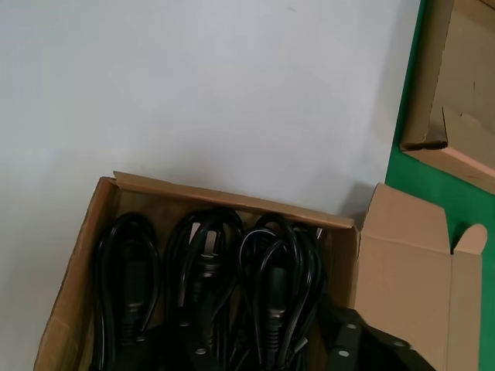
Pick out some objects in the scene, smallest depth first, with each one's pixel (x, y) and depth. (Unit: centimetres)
1. black power cable: [127, 279], 20.3 cm
2. black power cable: [281, 276], 21.6 cm
3. black power cable: [199, 268], 21.6 cm
4. brown cardboard box: [405, 280], 28.4 cm
5. brown cardboard box: [450, 124], 28.4 cm

